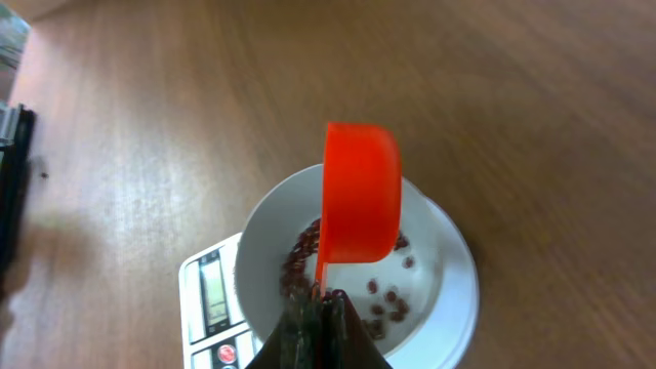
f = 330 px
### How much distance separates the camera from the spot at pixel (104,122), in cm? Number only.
46.2

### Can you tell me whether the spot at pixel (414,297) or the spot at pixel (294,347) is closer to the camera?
spot at pixel (294,347)

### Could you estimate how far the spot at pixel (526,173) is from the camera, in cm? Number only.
26.8

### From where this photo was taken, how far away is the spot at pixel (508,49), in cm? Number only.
33.7

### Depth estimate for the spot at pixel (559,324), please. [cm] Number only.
21.3

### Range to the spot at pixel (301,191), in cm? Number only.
22.5

